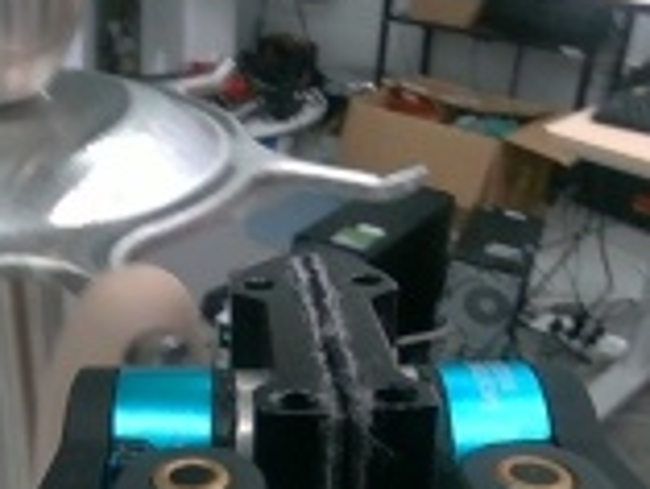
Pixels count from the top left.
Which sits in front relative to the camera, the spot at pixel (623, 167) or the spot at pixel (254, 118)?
spot at pixel (623, 167)

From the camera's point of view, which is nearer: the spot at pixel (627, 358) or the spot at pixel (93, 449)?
spot at pixel (93, 449)

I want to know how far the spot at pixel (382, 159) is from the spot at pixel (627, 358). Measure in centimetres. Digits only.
100

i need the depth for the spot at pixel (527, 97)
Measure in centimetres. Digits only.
305

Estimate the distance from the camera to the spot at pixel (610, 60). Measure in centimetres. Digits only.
286

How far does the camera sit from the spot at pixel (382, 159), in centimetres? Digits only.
266

